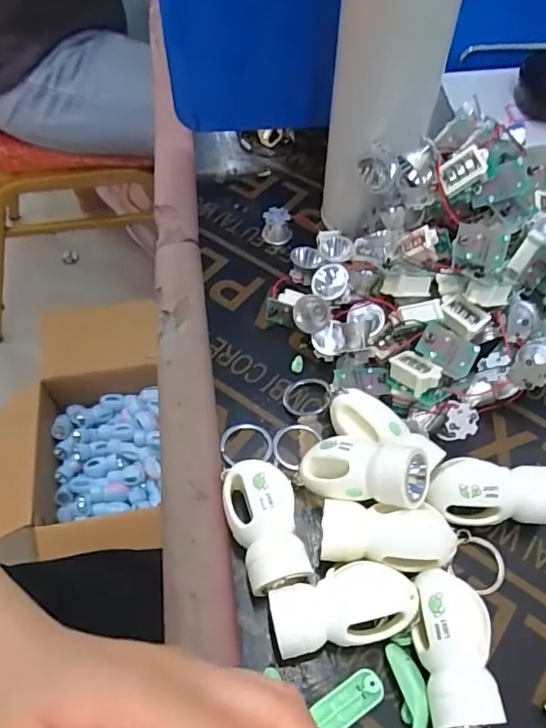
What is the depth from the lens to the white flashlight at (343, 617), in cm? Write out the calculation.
Edges: (270, 622), (417, 592)
True size across the view ≈ 6.9 cm
Size in pixels = √((417 - 270)² + (622 - 592)²) = 150 px
Focal length ≈ 530 px
Distance from the camera = focal length × true size / size in pixels = 530 × 6.9 / 150 = 24.4 cm
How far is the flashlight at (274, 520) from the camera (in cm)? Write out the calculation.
Edges: (249, 459), (282, 587)
True size across the view ≈ 6.6 cm
Size in pixels = √((282 - 249)² + (587 - 459)²) = 132 px
Distance from the camera = focal length × true size / size in pixels = 530 × 6.6 / 132 = 26.5 cm
